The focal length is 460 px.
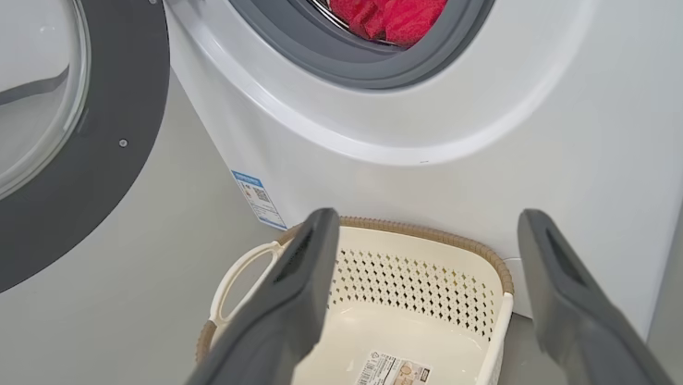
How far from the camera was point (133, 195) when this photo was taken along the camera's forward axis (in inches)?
36.66

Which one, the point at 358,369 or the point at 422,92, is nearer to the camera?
the point at 422,92

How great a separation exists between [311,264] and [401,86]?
1.123ft

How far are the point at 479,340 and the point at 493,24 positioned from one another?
34.1 centimetres

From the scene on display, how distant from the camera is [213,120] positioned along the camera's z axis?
623 mm

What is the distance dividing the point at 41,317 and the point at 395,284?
54.4 cm

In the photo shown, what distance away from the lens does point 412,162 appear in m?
0.432

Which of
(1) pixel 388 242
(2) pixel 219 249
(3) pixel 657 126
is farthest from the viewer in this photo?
(2) pixel 219 249

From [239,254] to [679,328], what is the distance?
0.582 metres

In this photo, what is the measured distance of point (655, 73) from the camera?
23.9 cm

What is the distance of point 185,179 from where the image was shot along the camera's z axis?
3.026ft

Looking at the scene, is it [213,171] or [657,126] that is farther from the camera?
[213,171]

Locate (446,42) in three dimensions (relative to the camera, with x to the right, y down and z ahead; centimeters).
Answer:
(8.1, -11.6, 33.5)

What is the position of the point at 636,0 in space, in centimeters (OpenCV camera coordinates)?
(16.2, -10.5, 22.0)

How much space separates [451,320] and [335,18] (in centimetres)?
36.3

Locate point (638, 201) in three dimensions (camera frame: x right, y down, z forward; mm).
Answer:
(214, 8, 302)

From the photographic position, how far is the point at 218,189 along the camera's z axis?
86.8cm

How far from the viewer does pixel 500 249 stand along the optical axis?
1.429 ft

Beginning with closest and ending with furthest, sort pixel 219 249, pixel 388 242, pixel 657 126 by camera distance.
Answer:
1. pixel 657 126
2. pixel 388 242
3. pixel 219 249

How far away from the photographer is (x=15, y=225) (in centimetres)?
45.3

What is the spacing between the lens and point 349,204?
0.556 meters

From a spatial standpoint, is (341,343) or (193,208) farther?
(193,208)

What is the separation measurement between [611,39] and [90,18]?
0.436 metres
